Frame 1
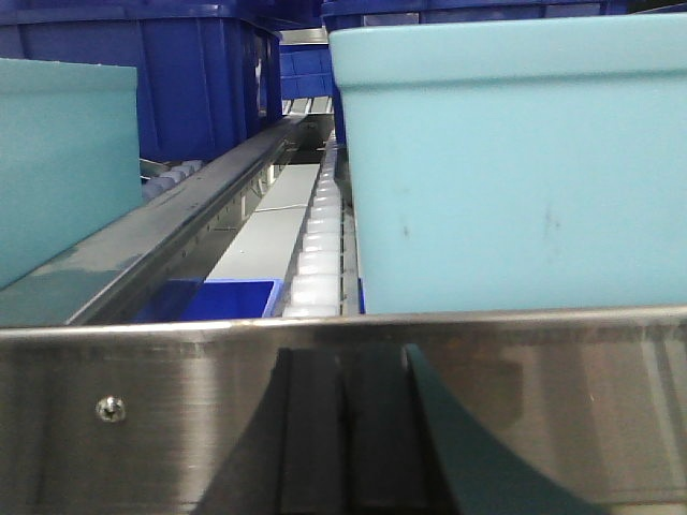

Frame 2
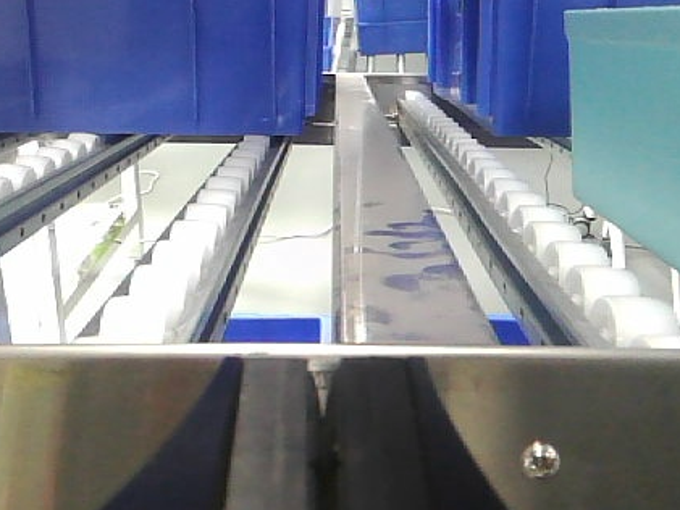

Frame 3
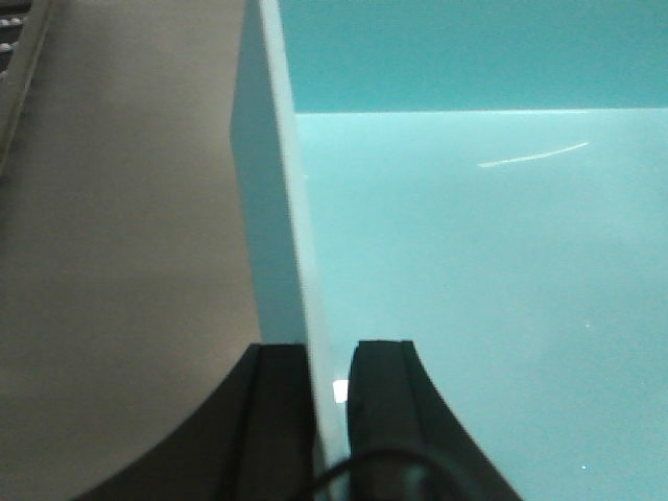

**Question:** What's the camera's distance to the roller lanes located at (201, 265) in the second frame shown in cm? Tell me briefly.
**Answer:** Its depth is about 37.7 cm.

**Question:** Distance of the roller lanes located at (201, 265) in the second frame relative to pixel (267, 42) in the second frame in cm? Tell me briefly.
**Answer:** ~33.3 cm

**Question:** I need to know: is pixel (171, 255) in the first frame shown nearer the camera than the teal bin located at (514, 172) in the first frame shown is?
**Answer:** No

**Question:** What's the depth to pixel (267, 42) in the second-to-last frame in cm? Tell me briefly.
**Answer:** Its depth is about 65.5 cm.

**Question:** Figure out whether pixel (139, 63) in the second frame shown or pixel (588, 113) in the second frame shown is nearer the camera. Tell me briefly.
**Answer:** The nearer one is pixel (588, 113) in the second frame shown.

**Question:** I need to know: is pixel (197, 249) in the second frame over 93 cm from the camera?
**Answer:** No

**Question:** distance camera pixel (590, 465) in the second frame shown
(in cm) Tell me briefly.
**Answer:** Pixel (590, 465) in the second frame shown sits about 19.2 cm away.

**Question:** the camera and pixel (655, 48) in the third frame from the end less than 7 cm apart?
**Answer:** No

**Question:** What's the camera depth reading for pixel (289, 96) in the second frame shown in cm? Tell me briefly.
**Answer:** 67.4 cm.

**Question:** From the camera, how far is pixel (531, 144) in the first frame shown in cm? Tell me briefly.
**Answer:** Roughly 20.2 cm.

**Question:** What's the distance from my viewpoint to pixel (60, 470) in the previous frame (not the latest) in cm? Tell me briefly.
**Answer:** It's roughly 19.0 cm from the lens.

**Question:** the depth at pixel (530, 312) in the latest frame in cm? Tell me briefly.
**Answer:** Roughly 22.1 cm from the viewpoint.

